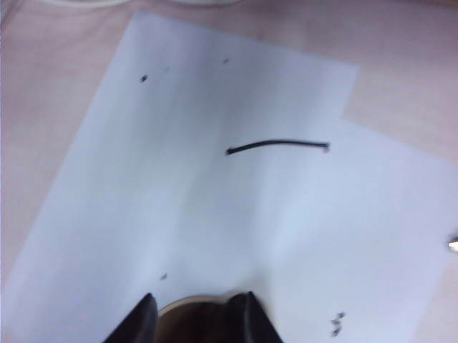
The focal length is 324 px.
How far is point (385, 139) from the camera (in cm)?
24.2
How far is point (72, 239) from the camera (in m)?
0.273
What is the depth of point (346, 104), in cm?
25.3
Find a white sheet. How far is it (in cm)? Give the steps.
Position in the image: (214, 200)
Endpoints: (59, 171), (440, 271)
Size in the image = √((440 − 59)² + (271 − 171)²) = 394 px
Actual size ≈ 30.7 cm
Distance from the camera = focal length × actual size / size in the image = 324 × 30.7 / 394 = 25.2 cm
